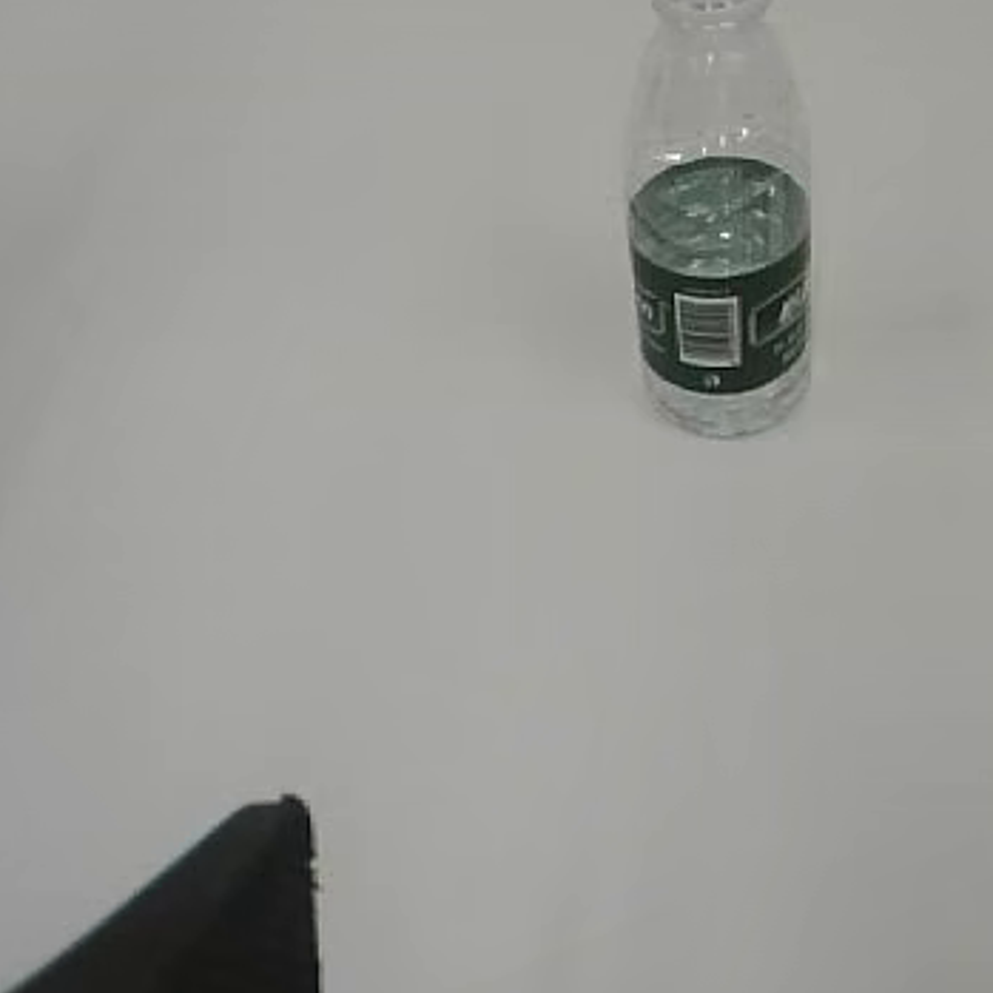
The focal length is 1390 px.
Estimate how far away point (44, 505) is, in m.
0.487
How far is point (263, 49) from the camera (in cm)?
66.9
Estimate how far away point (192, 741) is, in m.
0.424
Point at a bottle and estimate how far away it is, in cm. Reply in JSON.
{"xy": [715, 163], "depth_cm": 42.1}
